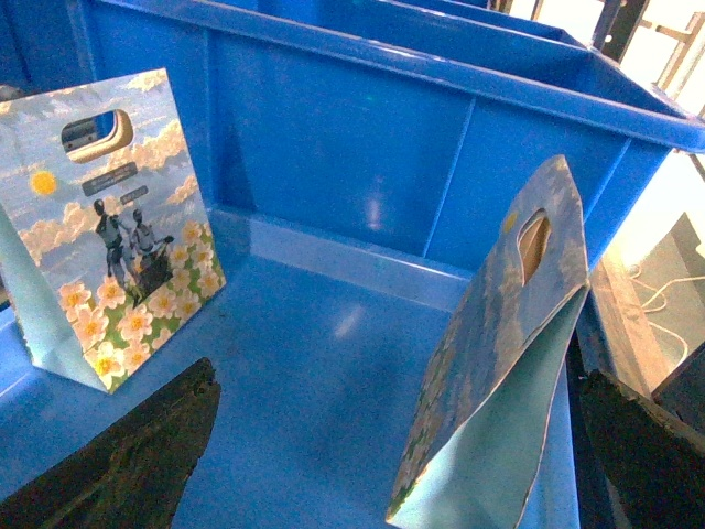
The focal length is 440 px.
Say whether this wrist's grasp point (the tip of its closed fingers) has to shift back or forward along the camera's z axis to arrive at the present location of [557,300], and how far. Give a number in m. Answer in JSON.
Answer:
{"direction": "forward", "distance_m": 0.025}

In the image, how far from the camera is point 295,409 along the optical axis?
26.5 centimetres

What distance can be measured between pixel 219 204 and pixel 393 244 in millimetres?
161

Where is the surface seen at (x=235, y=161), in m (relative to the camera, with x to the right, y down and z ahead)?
(-0.102, -0.093, 0.364)

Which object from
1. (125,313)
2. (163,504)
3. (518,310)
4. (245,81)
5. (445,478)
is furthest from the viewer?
(245,81)

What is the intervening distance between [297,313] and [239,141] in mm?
146

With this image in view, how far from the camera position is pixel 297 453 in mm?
243

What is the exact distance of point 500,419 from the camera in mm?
164

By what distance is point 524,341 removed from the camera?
0.136 metres

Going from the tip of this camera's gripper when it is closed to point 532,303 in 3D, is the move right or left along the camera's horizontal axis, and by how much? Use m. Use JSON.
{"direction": "right", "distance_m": 0.050}

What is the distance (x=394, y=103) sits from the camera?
30.0 centimetres

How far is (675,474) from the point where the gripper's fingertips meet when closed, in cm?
5.4

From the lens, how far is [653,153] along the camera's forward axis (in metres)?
0.278

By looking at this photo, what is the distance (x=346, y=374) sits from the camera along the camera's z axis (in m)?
0.292

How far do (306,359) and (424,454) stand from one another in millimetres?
125

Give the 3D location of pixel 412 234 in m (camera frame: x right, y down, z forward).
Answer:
(0.044, -0.031, 0.355)

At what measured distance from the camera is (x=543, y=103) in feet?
0.890

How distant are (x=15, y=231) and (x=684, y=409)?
362mm

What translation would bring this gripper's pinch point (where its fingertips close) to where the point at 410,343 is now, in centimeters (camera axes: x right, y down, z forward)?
(2.9, 2.9, 22.1)

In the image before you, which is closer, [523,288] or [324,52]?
[523,288]

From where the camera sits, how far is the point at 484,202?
323mm

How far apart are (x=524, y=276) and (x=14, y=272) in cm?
24.6

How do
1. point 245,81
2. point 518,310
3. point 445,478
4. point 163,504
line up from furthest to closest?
point 245,81, point 445,478, point 518,310, point 163,504

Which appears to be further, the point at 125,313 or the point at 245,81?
the point at 245,81

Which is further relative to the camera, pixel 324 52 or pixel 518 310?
pixel 324 52

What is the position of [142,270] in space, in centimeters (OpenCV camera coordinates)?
(-13.3, -0.1, 26.9)

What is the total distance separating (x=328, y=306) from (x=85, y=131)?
0.636 ft
